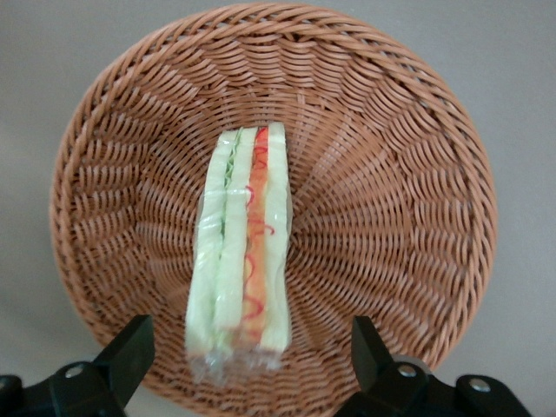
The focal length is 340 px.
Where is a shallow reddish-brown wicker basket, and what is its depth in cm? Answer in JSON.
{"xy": [408, 199], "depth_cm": 24.6}
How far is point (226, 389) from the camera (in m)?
0.269
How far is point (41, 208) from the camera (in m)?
0.290
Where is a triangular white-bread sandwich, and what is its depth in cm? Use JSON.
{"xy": [241, 252], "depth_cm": 17.1}
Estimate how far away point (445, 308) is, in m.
0.227
